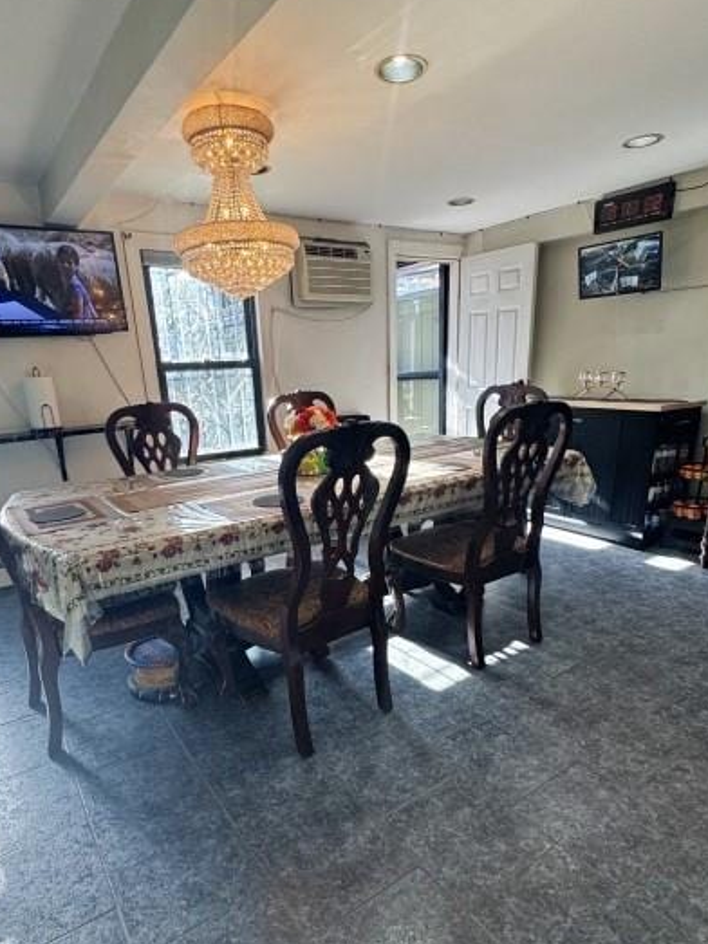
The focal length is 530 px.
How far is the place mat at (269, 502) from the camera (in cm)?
198.2
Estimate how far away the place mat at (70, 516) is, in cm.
186.6
